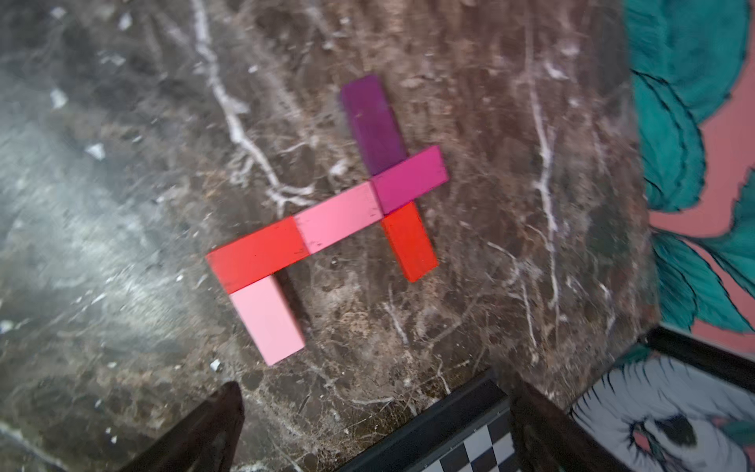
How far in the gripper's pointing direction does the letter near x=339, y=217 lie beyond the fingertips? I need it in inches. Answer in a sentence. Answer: Moving straight along its axis, the tool tip reaches the level of the letter near x=339, y=217 after 4.7in.
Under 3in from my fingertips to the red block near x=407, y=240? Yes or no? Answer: No
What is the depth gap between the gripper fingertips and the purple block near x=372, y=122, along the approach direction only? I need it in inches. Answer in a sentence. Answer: The approach depth from the fingertips to the purple block near x=372, y=122 is about 5.7in.
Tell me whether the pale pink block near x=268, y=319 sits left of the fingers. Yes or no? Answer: Yes
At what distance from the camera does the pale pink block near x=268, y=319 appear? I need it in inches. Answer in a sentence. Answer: The range from the camera to the pale pink block near x=268, y=319 is 7.6in.
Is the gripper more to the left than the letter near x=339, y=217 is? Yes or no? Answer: No
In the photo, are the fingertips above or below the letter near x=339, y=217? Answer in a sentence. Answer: The fingertips appear below the letter near x=339, y=217 in the photo.
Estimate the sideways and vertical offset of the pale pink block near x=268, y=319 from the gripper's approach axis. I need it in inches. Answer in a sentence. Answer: The sideways and vertical offset from the gripper's axis to the pale pink block near x=268, y=319 is 3.1in left and 1.8in down.
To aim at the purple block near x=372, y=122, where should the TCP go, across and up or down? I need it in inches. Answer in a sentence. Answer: Aiming the tool tip at the purple block near x=372, y=122 without moving forward requires 0.1in left and 2.9in up.
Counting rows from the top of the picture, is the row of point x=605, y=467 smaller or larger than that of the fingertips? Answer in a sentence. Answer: The row number is larger for point x=605, y=467.
